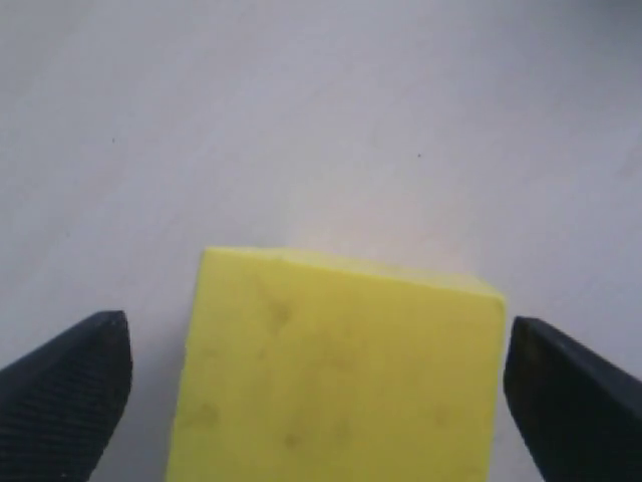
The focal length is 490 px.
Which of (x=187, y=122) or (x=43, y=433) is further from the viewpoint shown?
(x=187, y=122)

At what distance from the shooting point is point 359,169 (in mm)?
154

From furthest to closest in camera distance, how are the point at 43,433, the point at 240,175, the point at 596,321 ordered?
the point at 240,175, the point at 596,321, the point at 43,433

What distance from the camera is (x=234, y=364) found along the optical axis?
9.6cm

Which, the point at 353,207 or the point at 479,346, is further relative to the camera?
the point at 353,207

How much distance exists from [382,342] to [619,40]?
4.54 inches

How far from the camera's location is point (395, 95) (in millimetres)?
154

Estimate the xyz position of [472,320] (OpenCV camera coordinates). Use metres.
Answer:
(0.027, 0.018, 0.087)

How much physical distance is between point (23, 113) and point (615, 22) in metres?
0.20

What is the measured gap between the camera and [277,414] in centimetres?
9.3

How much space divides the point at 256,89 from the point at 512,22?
81 millimetres

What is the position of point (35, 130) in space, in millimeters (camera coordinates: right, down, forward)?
(-103, -32, 181)

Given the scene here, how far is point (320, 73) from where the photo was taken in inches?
6.27

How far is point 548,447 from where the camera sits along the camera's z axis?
102mm

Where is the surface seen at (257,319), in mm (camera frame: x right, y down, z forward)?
(-12, 20, 96)

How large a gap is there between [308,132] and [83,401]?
98mm

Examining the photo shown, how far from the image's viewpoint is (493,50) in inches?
5.84

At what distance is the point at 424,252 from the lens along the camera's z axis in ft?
0.48

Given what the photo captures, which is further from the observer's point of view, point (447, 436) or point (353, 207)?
point (353, 207)

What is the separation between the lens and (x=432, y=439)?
0.09m

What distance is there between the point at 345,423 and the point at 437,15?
12.2 cm

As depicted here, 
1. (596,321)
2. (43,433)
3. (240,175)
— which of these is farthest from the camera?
(240,175)

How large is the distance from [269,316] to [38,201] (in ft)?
0.41
